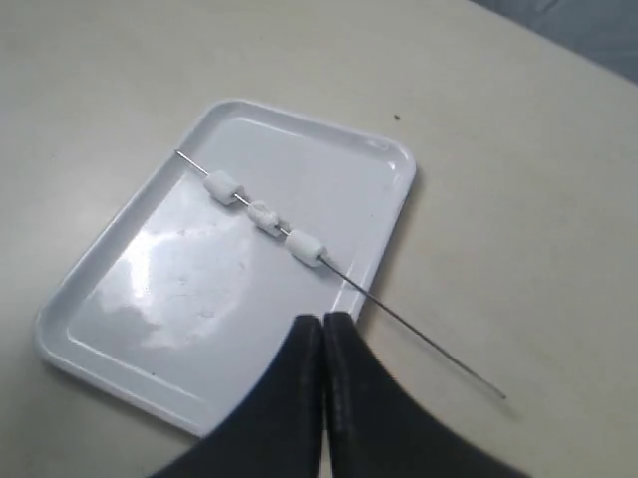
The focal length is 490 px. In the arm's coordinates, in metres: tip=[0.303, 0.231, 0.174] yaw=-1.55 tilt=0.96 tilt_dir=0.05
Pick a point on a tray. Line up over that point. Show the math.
Tray: pixel (175, 309)
Going straight down, the gripper lands at: (323, 472)
Gap right in the image ≈ -0.101 m
Gap up in the image ≈ 0.100 m
Image right, in the arm's axes = (cos(yaw), sin(yaw)) = (cos(-1.55), sin(-1.55)) = (0.021, -1.000)
Image up, in the arm's axes = (-sin(yaw), cos(yaw)) = (1.000, 0.021)
Move = gap right × image right + gap up × image up = -0.101 × (0.021, -1.000) + 0.100 × (1.000, 0.021) = (0.098, 0.103) m
New position = tip + move = (0.303, 0.231) + (0.098, 0.103) = (0.401, 0.334) m
Distance to move = √(0.098² + 0.103²) = 0.142 m
Lined up before the move (within 0.02 m)? 0.142 ≥ 0.02, so no
